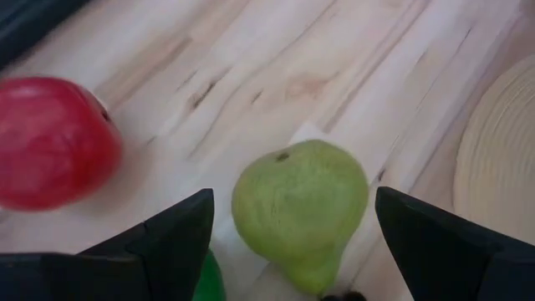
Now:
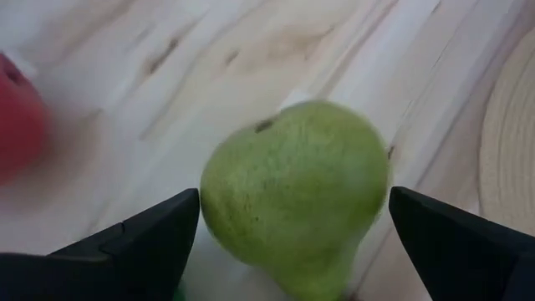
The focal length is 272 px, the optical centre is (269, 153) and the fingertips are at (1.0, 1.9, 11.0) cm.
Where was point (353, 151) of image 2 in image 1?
[345, 179]
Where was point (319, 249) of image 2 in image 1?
[321, 245]
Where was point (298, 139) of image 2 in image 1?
[310, 169]
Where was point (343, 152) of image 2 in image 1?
[338, 179]
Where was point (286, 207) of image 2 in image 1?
[297, 216]
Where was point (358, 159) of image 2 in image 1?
[348, 185]
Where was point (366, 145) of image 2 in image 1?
[354, 175]
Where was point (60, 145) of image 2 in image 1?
[126, 163]
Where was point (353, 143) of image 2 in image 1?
[345, 173]
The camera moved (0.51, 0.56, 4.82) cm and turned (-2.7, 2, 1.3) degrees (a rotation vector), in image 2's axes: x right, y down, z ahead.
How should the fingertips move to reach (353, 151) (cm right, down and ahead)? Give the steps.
In image 1: (345, 179)
Lens distortion: small
Without the rotation = (345, 179) rotated by (2.7, -2, -1.3) degrees = (335, 164)
Parallax in x = 335 − 353 = -18 px
Pixels from centre = 335 − 269 = 66 px
Depth = (focal length × move right − pixels from centre × move ahead) ÷ parallax = (272 × 0.51 − 66 × 4.82) ÷ (-18) = (138.72 − 318.12) ÷ (-18) = -179.4 ÷ (-18) = 10.0 cm
Right of the camera = (x − centre x) × depth ÷ focal length = (353 − 269) × 10.0 ÷ 272 = 3.1 cm
Down from the camera = (y − centre y) × depth ÷ focal length = (151 − 153) × 10.0 ÷ 272 = -0.1 cm
Offset = (right, down, depth) − fingertips = (3.1, -0.1, 10.0) − (1.0, 1.9, 11.0) = (2.1, -2.0, -1.0) cm
Would closing now pinch that exact spot? no
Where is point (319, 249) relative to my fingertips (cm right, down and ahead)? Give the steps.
In image 1: (321, 245)
Lens distortion: small
Without the rotation = (321, 245) rotated by (2.7, -2, -1.3) degrees = (312, 229)
Parallax in y = 229 − 249 = -20 px
Pixels from centre = 229 − 153 = 76 px
Depth = (focal length × move down − pixels from centre × move ahead) ÷ parallax = (272 × 0.56 − 76 × 4.82) ÷ (-20) = (152.32 − 366.32) ÷ (-20) = -214 ÷ (-20) = 10.7 cm
Right of the camera = (x − centre x) × depth ÷ focal length = (319 − 269) × 10.7 ÷ 272 = 2.0 cm
Down from the camera = (y − centre y) × depth ÷ focal length = (249 − 153) × 10.7 ÷ 272 = 3.8 cm
Offset = (right, down, depth) − fingertips = (2.0, 3.8, 10.7) − (1.0, 1.9, 11.0) = (1.0, 1.9, -0.3) cm
Would closing now pinch that exact spot? maybe
